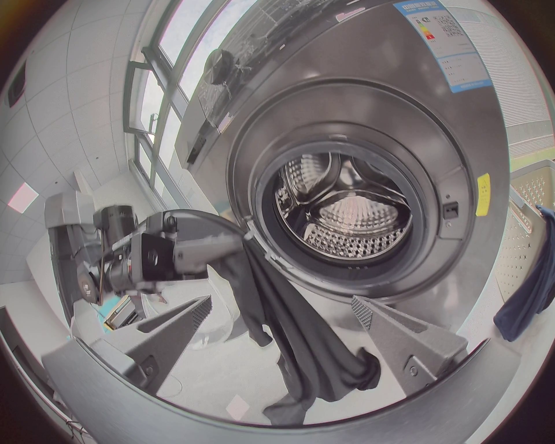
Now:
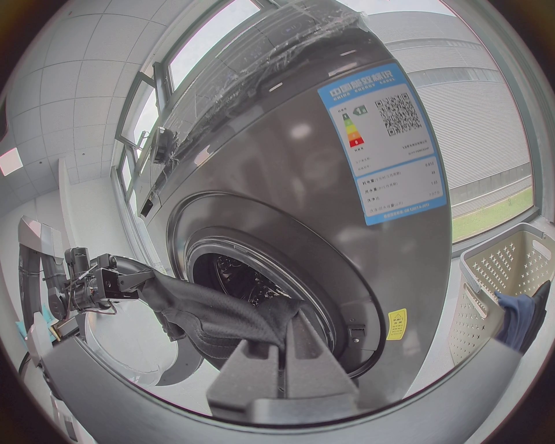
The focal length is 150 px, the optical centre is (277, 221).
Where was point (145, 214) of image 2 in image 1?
[193, 160]
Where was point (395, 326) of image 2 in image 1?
[483, 196]
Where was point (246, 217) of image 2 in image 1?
[344, 100]
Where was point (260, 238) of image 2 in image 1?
[358, 121]
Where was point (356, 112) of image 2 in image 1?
moved
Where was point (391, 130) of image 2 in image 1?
moved
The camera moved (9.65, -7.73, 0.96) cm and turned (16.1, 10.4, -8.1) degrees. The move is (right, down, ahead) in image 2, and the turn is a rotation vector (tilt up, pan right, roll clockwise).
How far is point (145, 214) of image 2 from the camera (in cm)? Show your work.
Same point in image 1: (193, 160)
Lens distortion: too large to triangulate
Depth ≈ 32.0 cm
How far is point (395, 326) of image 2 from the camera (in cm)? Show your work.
Same point in image 1: (483, 196)
Lens distortion: too large to triangulate
Depth ≈ 11.4 cm
